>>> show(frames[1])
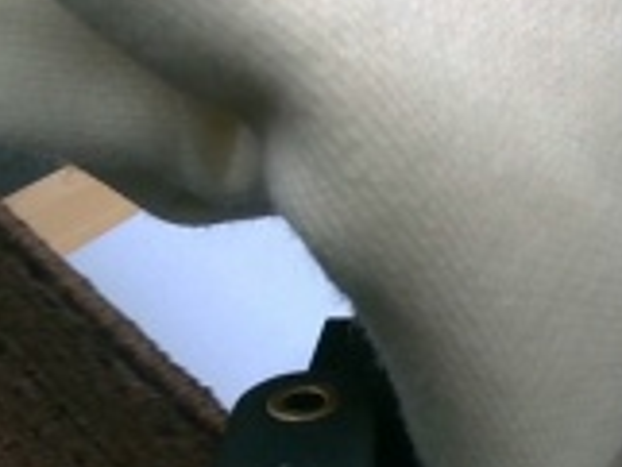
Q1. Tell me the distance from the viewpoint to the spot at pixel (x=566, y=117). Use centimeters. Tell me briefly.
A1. 6.3 centimetres or so.

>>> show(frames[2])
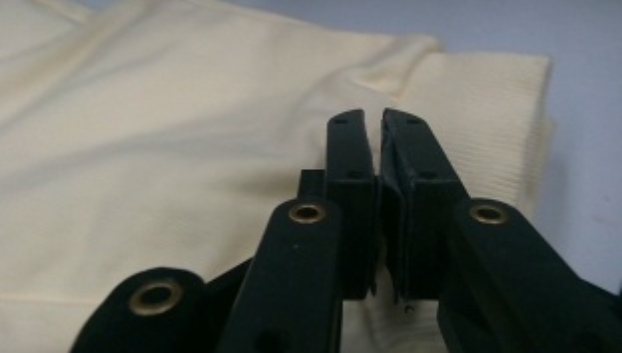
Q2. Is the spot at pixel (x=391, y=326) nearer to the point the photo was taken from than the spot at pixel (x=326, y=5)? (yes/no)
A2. yes

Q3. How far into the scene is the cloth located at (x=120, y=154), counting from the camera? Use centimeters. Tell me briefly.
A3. 12.2 centimetres from the camera.

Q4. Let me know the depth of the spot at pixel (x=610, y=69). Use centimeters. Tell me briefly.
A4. I'd say 16.0 centimetres.

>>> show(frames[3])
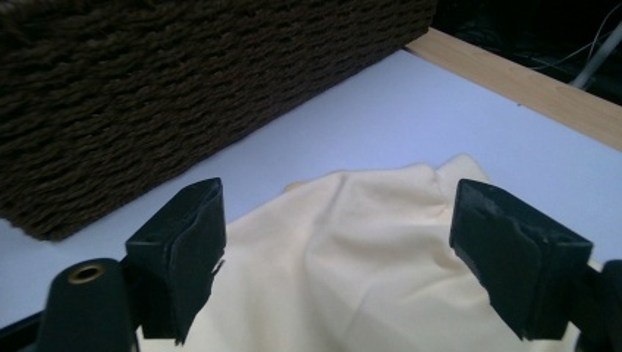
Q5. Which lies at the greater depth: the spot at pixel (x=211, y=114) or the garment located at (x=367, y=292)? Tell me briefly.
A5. My answer is the spot at pixel (x=211, y=114).

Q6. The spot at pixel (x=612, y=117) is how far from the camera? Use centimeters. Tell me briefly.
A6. Roughly 29.0 centimetres.

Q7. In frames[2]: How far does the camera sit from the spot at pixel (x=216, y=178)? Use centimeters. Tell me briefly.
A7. Depth: 10.6 centimetres.

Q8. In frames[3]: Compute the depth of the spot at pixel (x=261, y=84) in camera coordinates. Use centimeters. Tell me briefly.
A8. 22.3 centimetres or so.

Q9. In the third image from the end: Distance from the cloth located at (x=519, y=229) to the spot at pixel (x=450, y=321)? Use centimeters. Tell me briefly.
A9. It comes to 0.9 centimetres.

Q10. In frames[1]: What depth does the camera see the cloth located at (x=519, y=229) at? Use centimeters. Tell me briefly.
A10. The depth is 6.4 centimetres.

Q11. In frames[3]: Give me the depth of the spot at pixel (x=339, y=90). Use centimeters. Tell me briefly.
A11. I'd estimate 28.0 centimetres.

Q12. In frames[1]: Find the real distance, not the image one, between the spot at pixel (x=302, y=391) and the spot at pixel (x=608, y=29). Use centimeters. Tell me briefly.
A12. My estimate is 4.3 centimetres.

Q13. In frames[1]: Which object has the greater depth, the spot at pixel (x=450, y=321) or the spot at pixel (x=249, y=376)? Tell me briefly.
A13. The spot at pixel (x=249, y=376), it's more distant.

